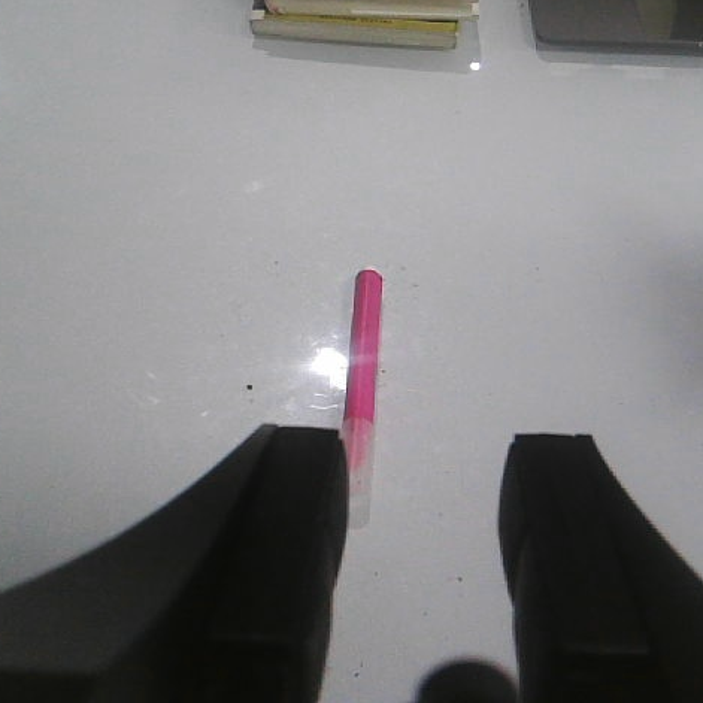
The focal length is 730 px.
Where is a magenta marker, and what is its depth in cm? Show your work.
Position in the image: (366, 314)
Endpoints: (352, 525), (368, 269)
Span in the image = sqrt((368 - 352)^2 + (525 - 269)^2) = 256 px
True span ≈ 14.0 cm
Depth = focal length * true span / span in the image = 730 * 14.0 / 256 = 39.9 cm
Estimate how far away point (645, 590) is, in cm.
8.1
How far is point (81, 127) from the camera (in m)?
0.478
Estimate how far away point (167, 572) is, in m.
0.076
